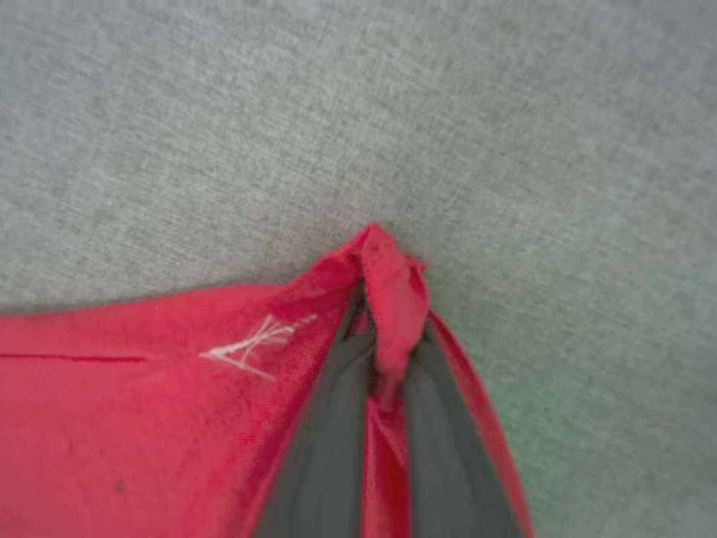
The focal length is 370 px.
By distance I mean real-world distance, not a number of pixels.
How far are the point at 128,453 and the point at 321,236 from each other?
79 millimetres

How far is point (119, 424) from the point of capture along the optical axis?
9.7 centimetres

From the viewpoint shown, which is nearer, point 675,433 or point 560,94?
point 560,94

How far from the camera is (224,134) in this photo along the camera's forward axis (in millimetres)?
80

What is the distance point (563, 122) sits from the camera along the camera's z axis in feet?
0.250

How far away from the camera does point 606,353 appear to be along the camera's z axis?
9.0cm

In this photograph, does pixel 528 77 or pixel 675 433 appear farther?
pixel 675 433

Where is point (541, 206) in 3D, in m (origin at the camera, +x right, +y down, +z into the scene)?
(0.042, -0.014, 0.081)

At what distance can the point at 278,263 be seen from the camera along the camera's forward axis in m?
0.087

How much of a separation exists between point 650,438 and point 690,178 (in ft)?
0.235

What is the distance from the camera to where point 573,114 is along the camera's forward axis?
76 mm

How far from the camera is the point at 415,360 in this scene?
7.4cm

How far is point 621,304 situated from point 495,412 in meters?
0.042

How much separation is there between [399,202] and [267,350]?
48mm

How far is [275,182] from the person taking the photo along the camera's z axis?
0.269 ft

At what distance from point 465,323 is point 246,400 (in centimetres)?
5.9

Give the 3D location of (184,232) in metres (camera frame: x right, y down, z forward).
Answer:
(-0.040, -0.009, 0.086)

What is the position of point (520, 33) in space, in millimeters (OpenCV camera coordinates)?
(34, -49, 72)

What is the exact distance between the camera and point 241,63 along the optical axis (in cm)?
7.6

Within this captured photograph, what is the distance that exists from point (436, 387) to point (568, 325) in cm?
4.4
